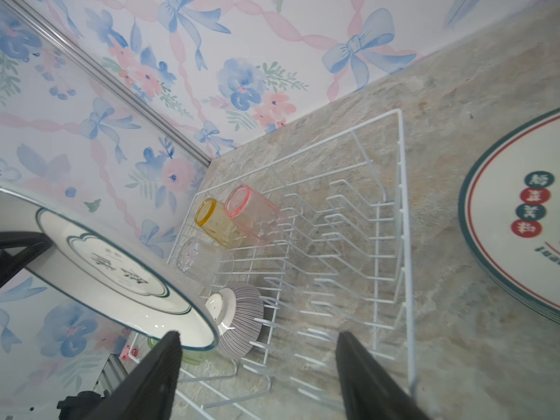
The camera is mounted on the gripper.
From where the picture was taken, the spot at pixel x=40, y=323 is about 578 mm away.
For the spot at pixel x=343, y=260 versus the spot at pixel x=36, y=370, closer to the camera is the spot at pixel x=343, y=260.
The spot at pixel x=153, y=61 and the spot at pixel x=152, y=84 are 88 mm apart.
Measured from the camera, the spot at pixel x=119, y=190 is 751 mm away.
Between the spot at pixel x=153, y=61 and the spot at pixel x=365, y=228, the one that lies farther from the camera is the spot at pixel x=153, y=61.
